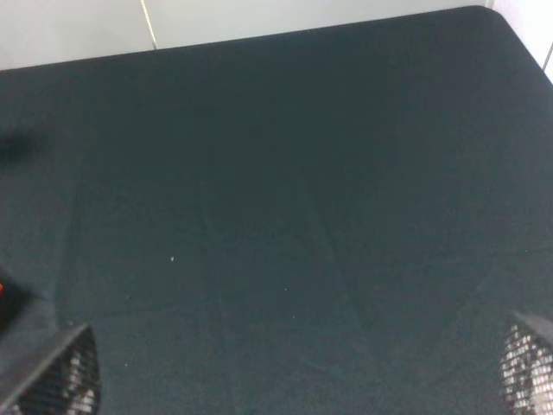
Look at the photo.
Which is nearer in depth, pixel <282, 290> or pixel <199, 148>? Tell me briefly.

pixel <282, 290>

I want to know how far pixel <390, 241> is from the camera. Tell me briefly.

455 millimetres, roughly.

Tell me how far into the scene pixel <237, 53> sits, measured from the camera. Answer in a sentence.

I'd estimate 656 millimetres.

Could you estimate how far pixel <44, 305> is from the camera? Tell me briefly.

Depth: 437 millimetres.

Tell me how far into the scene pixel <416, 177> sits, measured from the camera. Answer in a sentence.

Pixel <416, 177> sits about 500 millimetres away.

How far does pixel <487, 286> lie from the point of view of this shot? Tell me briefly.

420 millimetres.

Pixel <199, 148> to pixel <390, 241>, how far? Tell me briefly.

Somewhere around 222 millimetres.

